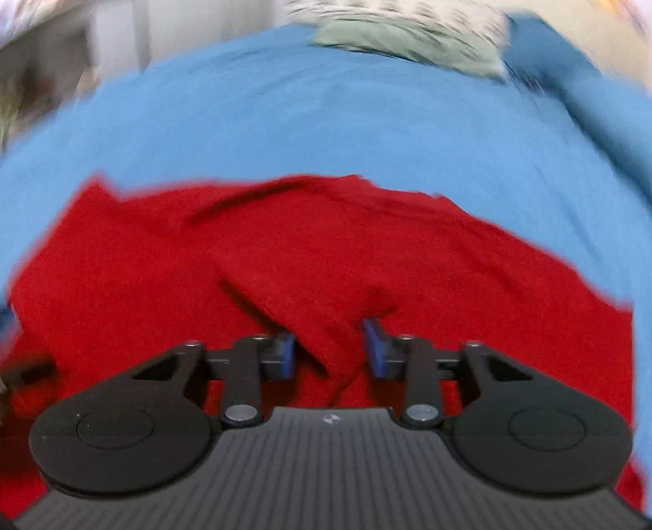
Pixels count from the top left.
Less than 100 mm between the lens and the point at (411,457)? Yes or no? Yes.
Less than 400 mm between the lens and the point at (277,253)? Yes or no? Yes.
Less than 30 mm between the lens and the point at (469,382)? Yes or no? No.
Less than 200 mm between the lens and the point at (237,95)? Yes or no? No.
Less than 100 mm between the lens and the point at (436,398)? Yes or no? Yes.
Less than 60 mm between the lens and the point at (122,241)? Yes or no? No.
